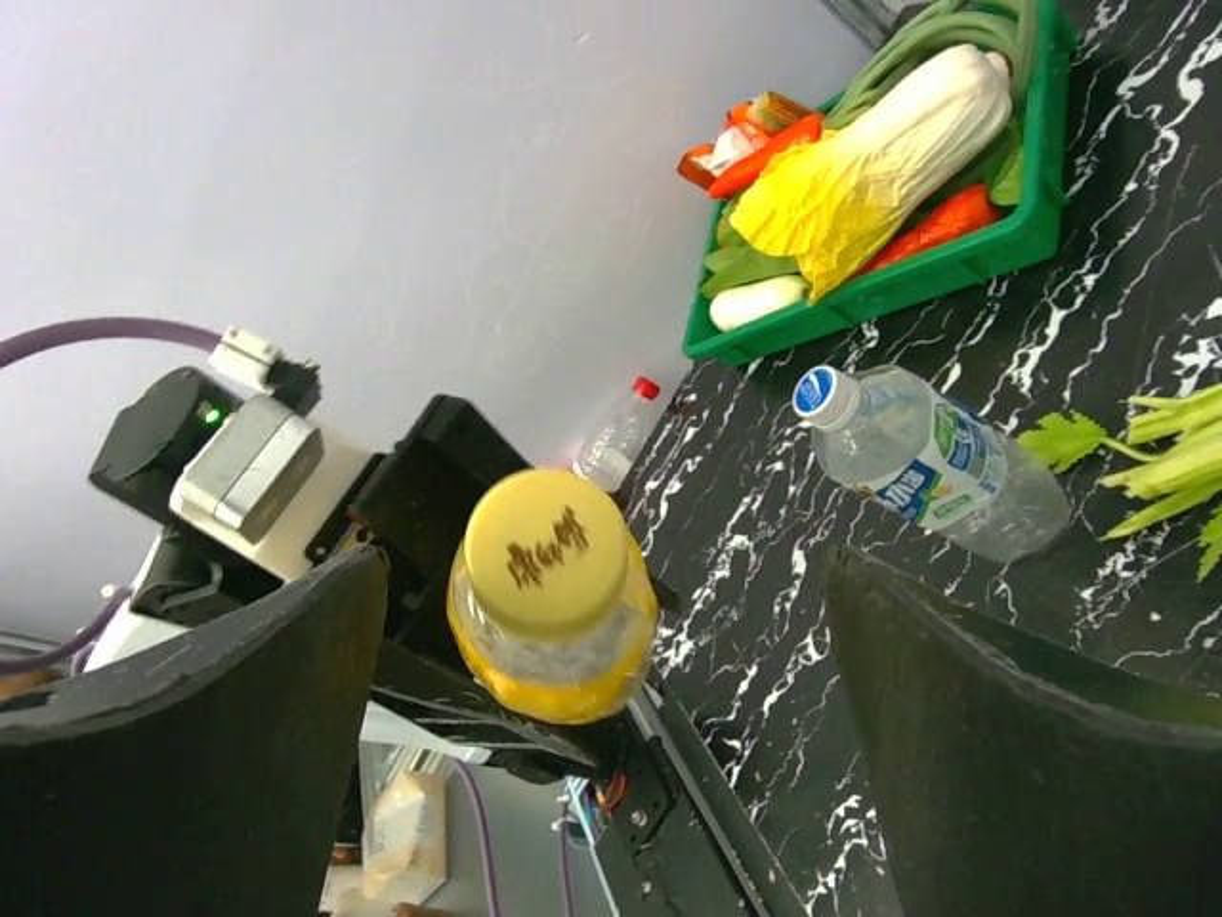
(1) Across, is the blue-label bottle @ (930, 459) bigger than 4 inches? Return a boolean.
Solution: false
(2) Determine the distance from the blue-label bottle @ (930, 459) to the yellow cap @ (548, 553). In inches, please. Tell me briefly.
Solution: It comes to 12.2 inches.
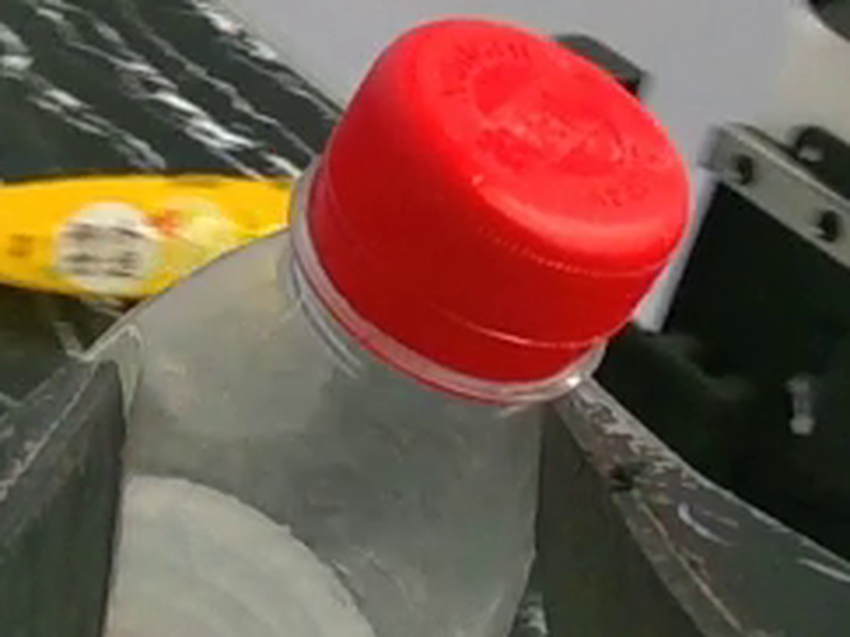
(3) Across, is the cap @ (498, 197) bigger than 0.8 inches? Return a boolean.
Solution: true
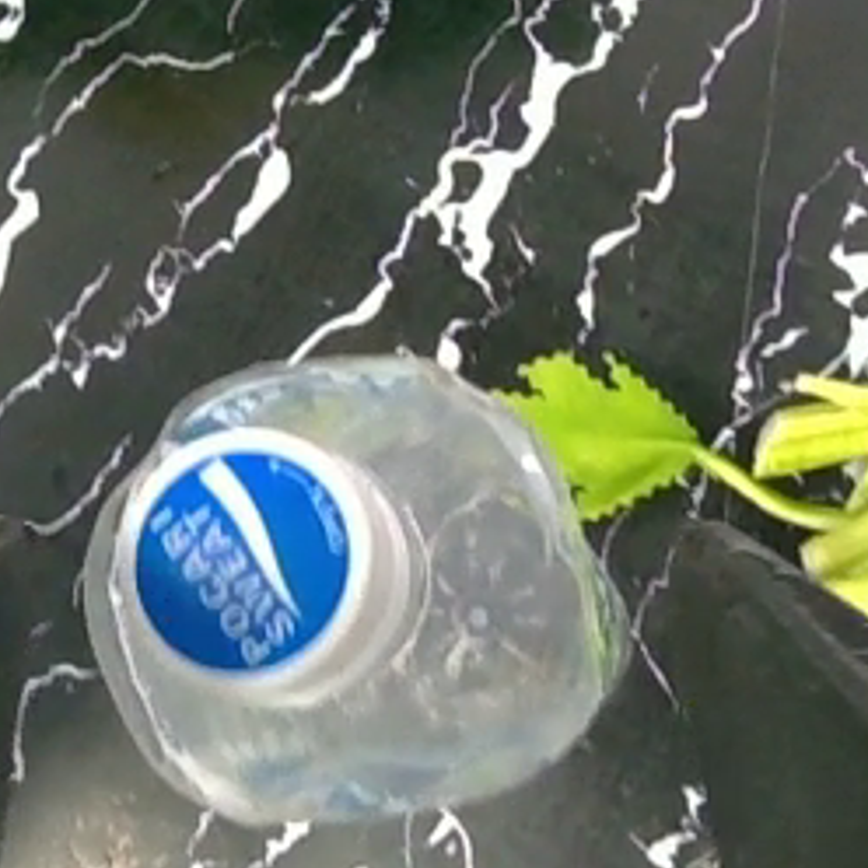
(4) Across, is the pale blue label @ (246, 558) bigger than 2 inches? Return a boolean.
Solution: false
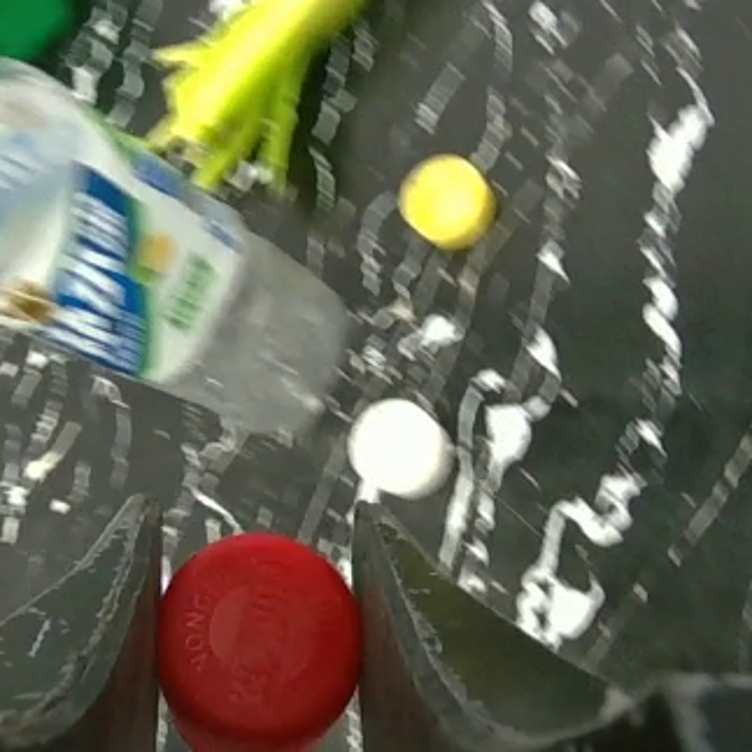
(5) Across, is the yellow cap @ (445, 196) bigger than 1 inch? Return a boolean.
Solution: true
